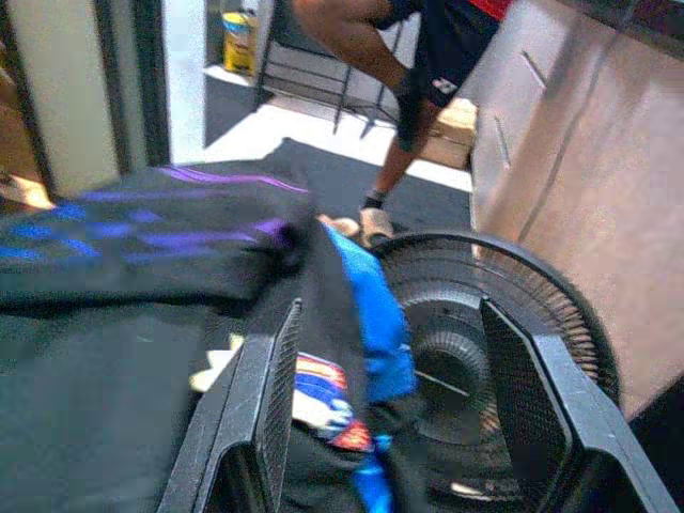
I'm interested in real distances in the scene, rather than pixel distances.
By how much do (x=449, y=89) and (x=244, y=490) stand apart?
1185 mm

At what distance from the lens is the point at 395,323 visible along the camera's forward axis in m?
0.296

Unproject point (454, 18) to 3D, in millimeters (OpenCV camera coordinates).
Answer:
(259, -537, 1003)

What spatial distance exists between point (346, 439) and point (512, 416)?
3.69 inches

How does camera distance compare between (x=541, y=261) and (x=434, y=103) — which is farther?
(x=434, y=103)

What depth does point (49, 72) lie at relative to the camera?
3.182 ft

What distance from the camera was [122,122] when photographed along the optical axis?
3.302 ft

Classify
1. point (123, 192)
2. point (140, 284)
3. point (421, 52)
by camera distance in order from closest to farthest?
point (140, 284) → point (123, 192) → point (421, 52)

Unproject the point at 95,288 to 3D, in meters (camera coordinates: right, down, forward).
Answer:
(-0.092, 0.014, 0.162)

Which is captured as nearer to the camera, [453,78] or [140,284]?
[140,284]

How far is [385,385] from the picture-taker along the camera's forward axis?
11.98 inches

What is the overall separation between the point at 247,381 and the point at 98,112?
111.3cm

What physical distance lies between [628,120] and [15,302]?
2.701ft

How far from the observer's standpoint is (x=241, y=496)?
0.070 meters

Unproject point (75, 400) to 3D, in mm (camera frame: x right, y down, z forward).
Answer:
(-89, 50, 145)

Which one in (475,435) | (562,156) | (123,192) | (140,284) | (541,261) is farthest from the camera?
(562,156)

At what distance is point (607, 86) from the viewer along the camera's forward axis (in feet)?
2.616

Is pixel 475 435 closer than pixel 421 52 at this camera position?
Yes

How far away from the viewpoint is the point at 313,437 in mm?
166

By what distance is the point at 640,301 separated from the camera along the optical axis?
55.2cm

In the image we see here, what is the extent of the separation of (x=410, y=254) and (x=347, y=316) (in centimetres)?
23.6

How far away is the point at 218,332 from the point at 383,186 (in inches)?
49.84

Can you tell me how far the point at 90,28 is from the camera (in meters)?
0.894
